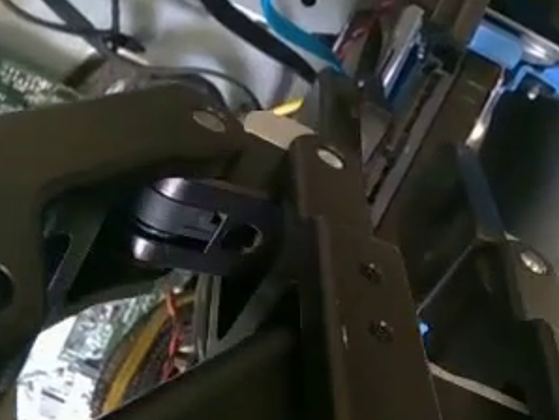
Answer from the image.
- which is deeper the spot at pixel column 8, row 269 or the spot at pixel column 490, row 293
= spot at pixel column 490, row 293
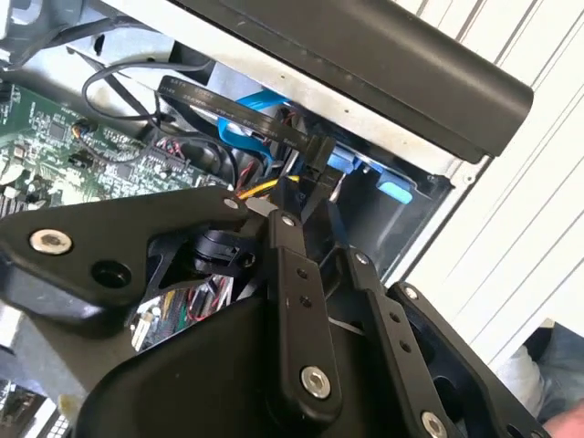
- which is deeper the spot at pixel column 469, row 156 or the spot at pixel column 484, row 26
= spot at pixel column 484, row 26
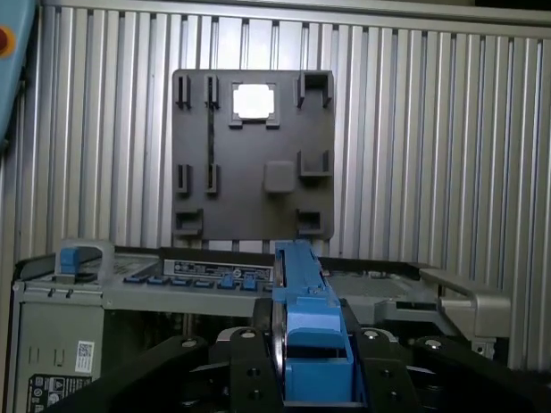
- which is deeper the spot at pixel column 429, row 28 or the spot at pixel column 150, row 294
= spot at pixel column 429, row 28
